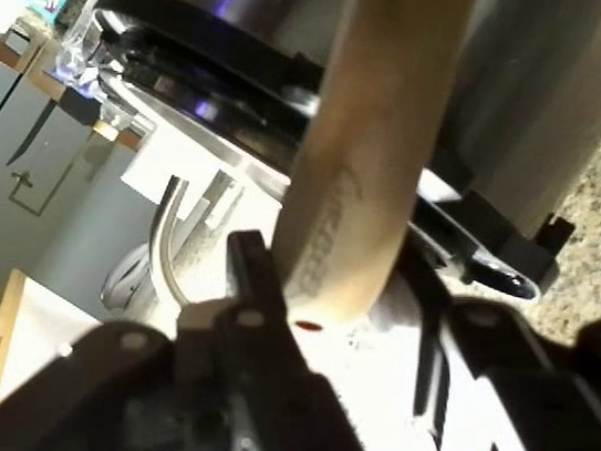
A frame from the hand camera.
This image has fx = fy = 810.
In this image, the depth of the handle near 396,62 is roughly 5.6 inches.
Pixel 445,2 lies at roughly 5.5 inches from the camera.
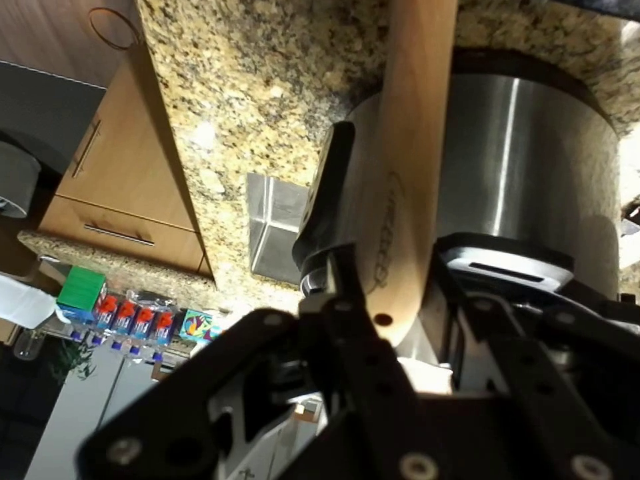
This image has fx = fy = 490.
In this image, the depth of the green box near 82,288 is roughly 57.7 inches.
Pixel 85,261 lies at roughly 54.3 inches from the camera.
